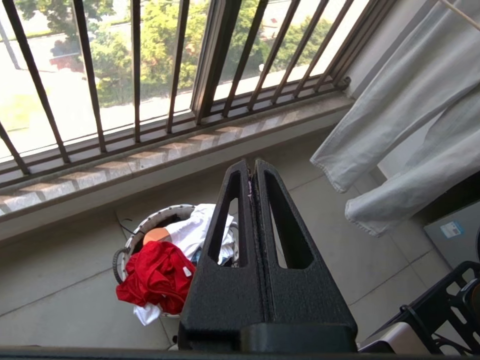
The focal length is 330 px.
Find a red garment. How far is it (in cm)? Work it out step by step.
Position in the image: (155, 284)
Edge pixels: (148, 302), (167, 241)
Size in pixels = √((167 - 148)² + (302 - 241)²) = 64 px
Real size ≈ 18.5 cm
Distance = focal length × real size / size in pixels = 330 × 18.5 / 64 = 95.4 cm
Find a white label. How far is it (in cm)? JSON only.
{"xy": [451, 229], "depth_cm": 159.9}
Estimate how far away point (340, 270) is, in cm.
157.7
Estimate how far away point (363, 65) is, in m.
1.590
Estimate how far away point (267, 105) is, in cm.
151.7
